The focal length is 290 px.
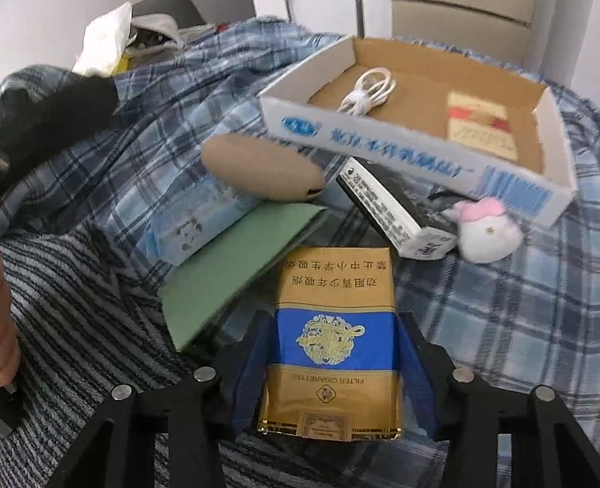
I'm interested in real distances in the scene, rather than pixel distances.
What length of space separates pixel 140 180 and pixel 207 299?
0.512 feet

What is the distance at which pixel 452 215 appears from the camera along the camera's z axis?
156 mm

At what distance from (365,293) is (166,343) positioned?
0.101 metres

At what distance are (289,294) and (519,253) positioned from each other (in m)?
0.146

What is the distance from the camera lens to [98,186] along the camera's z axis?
0.243 m

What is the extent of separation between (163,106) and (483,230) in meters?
0.348

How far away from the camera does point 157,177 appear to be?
0.234 m

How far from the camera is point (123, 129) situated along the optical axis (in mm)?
274

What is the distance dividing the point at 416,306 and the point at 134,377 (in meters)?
0.151

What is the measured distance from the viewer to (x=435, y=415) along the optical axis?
5.9cm

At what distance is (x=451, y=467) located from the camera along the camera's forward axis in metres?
0.043

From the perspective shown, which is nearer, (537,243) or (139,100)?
(537,243)

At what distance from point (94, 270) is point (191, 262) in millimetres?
67

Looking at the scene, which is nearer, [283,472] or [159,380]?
[283,472]

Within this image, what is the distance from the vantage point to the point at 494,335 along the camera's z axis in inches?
4.94

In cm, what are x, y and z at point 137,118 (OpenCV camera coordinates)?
(-19.6, -14.5, 28.5)

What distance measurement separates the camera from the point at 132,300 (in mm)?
147

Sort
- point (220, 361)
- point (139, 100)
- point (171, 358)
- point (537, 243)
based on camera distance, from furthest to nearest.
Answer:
point (139, 100) > point (537, 243) > point (171, 358) > point (220, 361)

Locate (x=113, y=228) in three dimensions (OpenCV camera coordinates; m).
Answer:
(-0.153, -0.012, 0.204)

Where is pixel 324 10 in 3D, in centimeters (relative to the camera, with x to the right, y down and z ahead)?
(9.8, -131.3, 126.1)

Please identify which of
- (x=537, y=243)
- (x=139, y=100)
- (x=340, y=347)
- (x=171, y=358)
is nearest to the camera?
(x=340, y=347)

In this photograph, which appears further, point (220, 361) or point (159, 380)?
point (159, 380)

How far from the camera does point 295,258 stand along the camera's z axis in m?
0.133
